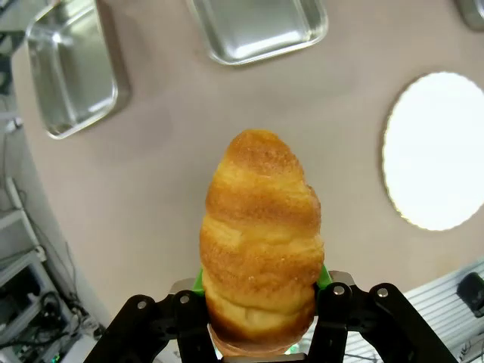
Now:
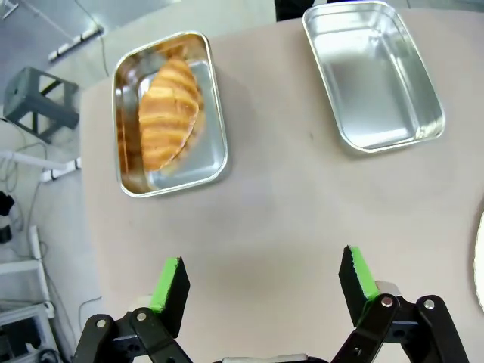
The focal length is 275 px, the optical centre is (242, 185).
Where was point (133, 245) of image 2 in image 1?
[70, 176]
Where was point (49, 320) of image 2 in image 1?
[43, 263]
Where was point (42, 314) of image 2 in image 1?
[35, 260]
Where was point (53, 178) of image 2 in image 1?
[17, 127]
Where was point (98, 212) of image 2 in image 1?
[39, 155]
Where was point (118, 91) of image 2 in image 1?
[33, 53]
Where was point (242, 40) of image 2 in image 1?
out of view
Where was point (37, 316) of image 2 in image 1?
[31, 264]
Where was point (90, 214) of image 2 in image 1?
[34, 159]
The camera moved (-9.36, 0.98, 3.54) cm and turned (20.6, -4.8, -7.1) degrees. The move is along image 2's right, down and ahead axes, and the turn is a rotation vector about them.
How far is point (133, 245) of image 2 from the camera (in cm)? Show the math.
Same point in image 1: (70, 176)
Lens distortion: too large to triangulate
Depth by eye ≈ 33.1 cm
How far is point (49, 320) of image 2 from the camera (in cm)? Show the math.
Same point in image 1: (43, 263)
Lens distortion: too large to triangulate
Depth by eye ≈ 130.1 cm
